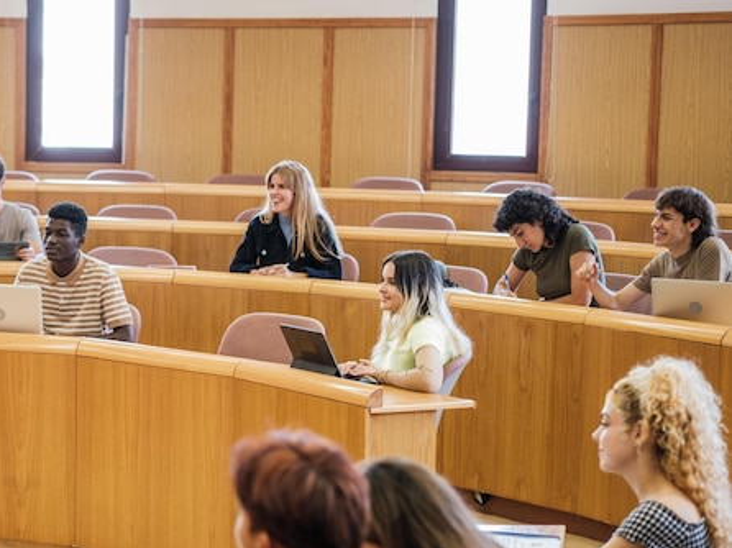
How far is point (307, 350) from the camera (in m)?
4.36
